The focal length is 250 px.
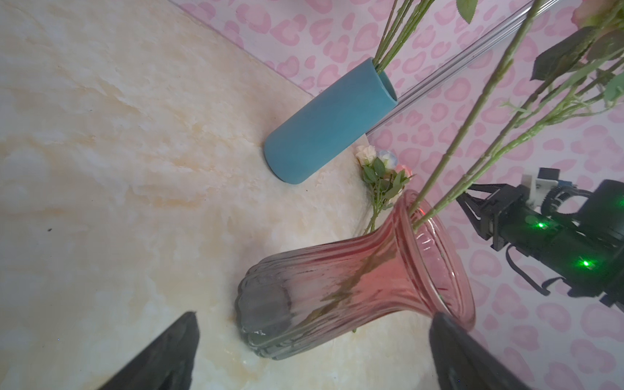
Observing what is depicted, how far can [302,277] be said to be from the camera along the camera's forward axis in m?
0.235

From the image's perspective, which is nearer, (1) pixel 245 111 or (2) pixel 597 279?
(2) pixel 597 279

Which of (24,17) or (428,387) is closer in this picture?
(24,17)

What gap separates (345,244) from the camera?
227 mm

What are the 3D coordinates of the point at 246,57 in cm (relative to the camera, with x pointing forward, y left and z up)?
(50.8, 13.8, 27.1)

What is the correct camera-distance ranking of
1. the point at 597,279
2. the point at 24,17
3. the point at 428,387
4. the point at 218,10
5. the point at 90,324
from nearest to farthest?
1. the point at 90,324
2. the point at 24,17
3. the point at 597,279
4. the point at 218,10
5. the point at 428,387

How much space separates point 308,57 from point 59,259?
1.942 feet

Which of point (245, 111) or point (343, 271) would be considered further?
point (245, 111)

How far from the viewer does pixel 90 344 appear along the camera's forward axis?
187 millimetres

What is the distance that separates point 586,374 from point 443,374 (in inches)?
30.27

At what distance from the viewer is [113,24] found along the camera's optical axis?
0.308m

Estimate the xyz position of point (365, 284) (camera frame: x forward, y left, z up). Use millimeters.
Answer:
(201, -43, -67)

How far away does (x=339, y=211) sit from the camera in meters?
0.532

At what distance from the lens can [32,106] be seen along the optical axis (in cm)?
21.6

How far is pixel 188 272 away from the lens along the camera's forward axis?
25.8 cm

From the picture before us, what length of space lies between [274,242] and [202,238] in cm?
10.7

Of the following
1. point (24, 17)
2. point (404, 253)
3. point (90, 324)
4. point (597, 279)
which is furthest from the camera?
point (597, 279)

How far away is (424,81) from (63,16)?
0.851 meters

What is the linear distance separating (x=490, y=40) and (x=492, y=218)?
23.20 inches

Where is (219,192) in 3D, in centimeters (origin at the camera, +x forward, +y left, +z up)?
(32.4, 12.3, 0.3)

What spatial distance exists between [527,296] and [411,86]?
2.095 feet

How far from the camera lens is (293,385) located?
11.61 inches

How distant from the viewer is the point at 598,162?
55.5 centimetres
